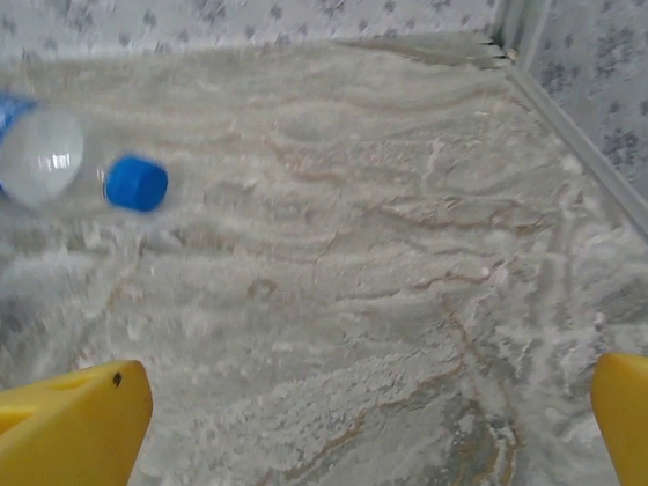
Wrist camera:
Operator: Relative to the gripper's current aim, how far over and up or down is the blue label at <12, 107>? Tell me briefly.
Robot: 193 mm to the left and 18 mm up.
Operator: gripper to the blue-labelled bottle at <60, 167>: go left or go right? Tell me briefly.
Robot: Left!
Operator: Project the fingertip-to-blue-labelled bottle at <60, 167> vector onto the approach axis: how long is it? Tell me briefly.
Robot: About 159 mm along the axis.
